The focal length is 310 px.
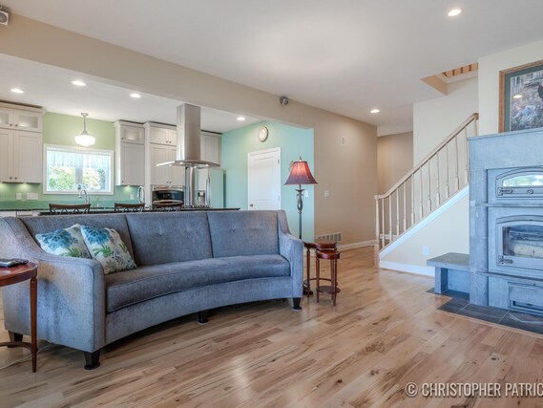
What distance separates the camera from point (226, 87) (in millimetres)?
4473

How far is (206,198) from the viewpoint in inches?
263

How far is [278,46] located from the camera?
11.5 ft

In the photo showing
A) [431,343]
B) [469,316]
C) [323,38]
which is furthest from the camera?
[323,38]

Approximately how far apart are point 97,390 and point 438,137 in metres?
5.75

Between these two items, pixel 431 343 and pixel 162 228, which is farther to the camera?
pixel 162 228

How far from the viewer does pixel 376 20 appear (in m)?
3.06

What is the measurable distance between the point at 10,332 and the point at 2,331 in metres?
0.37

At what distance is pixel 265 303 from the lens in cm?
314

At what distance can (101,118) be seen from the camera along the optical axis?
20.3ft

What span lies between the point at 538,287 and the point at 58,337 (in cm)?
377

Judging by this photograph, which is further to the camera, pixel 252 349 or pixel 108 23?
pixel 108 23

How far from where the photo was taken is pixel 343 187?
6423mm

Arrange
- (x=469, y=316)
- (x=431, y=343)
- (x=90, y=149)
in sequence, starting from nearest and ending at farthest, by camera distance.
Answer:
(x=431, y=343), (x=469, y=316), (x=90, y=149)

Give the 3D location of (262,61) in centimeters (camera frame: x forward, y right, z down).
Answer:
(388, -11, -176)

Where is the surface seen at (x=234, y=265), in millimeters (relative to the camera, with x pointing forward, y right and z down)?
(2744, -331, 538)

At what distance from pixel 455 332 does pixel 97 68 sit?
13.8ft

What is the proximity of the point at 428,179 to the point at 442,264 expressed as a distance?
2449 mm

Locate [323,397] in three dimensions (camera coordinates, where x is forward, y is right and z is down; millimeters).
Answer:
(1640, 265, 1002)

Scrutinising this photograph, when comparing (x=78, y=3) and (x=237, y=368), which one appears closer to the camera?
(x=237, y=368)

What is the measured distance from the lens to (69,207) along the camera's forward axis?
3.35 meters

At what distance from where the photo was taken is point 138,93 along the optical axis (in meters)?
4.76

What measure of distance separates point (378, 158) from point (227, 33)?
20.7 ft
